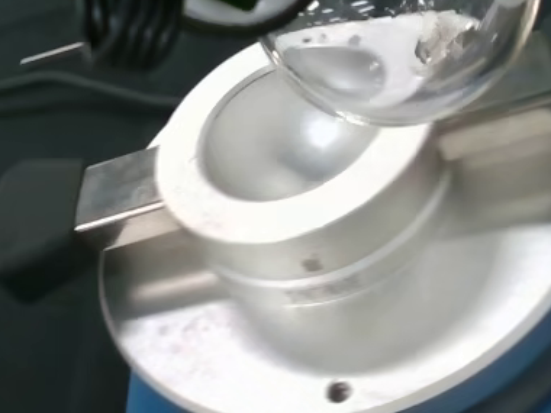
Q1. Distance to the metal well at (295, 152) exceeds distance to the round-bottom flask at (412, 18) by how much, in centimeters? Use a full sentence.
A1. Seen from the camera, the metal well at (295, 152) lies further off than the round-bottom flask at (412, 18) by about 5 cm.

Q2. Compared with the point at (500, 176), is the point at (100, 357) farther from the camera? (yes/no)
A2. Yes

Q3. checking depth order, the point at (25, 368) or the point at (200, 60) nearer the camera? Use a full sentence.
A3. Between the point at (25, 368) and the point at (200, 60), the lens is nearest to the point at (25, 368).

Q4. How far would I have to move to get from the metal well at (295, 152) to the round-bottom flask at (412, 18) in a straight line, in centimeters? Use a full sentence.
A4. The metal well at (295, 152) and the round-bottom flask at (412, 18) sit about 6 cm from each other.

